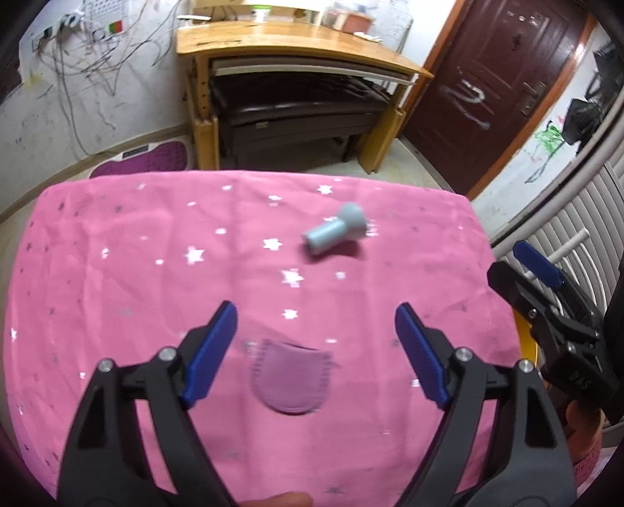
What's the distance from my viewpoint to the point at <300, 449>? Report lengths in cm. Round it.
12 cm.
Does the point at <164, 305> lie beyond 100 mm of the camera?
Yep.
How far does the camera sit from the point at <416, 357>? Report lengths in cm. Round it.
8 cm.
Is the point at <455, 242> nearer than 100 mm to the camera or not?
Nope.
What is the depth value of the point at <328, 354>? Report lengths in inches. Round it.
6 in.
